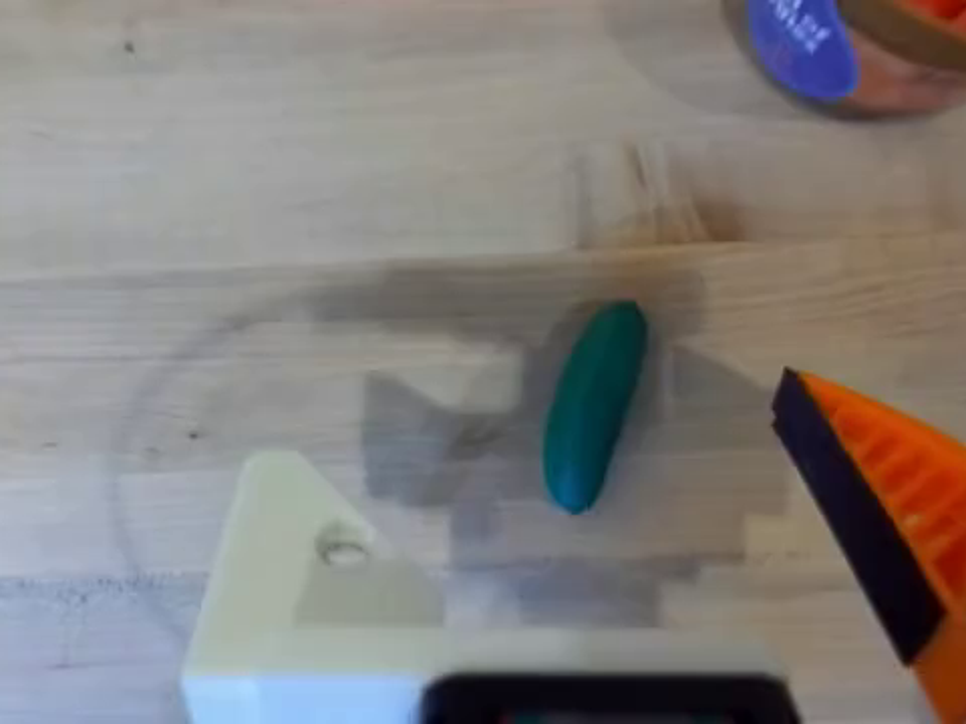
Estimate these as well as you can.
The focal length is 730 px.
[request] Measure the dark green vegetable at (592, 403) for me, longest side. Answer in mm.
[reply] Around 89 mm.
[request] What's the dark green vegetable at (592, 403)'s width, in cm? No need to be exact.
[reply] Around 3 cm.
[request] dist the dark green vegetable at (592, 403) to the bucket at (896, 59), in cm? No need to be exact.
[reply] Around 16 cm.
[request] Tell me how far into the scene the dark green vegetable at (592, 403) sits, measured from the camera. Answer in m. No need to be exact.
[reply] Around 0.29 m.
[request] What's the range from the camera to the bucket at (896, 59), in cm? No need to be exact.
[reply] Around 25 cm.
